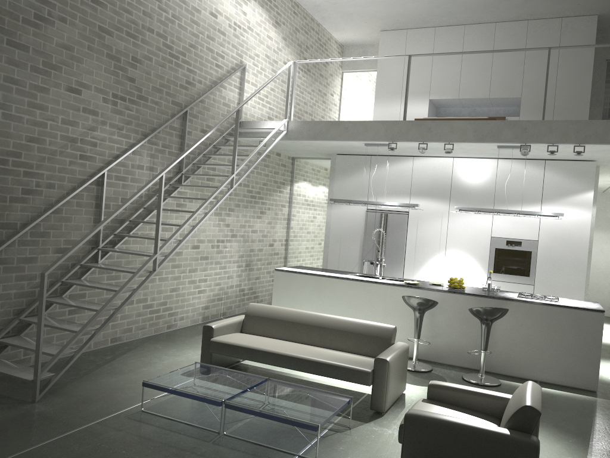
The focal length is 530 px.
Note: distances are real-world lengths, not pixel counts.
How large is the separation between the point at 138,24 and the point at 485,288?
5.72m

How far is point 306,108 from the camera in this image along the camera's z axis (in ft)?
36.6

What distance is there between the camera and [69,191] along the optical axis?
5810 millimetres

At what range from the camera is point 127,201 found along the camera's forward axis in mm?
5364

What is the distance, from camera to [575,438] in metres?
4.75

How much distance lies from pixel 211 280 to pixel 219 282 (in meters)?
0.23

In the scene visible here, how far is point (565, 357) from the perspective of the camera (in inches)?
251

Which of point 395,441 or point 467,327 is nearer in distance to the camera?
point 395,441

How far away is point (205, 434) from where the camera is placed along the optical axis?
165 inches

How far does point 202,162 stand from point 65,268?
281 centimetres

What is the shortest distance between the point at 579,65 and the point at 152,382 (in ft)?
31.3

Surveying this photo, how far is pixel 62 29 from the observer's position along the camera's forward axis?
5557mm

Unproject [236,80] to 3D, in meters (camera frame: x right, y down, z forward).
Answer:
(-1.12, -2.42, 8.65)

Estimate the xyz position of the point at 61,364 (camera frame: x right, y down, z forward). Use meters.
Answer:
(-2.61, 1.45, 5.67)

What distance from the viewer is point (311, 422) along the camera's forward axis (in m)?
3.92

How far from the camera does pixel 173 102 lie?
7259 mm

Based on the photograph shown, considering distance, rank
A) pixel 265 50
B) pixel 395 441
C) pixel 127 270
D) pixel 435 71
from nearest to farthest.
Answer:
pixel 395 441 → pixel 127 270 → pixel 265 50 → pixel 435 71

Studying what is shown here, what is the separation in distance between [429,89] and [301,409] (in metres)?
8.60

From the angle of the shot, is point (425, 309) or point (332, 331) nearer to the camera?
point (332, 331)

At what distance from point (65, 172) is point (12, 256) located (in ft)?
3.48

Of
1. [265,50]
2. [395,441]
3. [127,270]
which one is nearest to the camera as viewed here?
[395,441]

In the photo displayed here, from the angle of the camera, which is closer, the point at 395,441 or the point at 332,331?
the point at 395,441

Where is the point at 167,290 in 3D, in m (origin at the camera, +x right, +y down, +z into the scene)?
(-1.95, 0.87, 7.48)
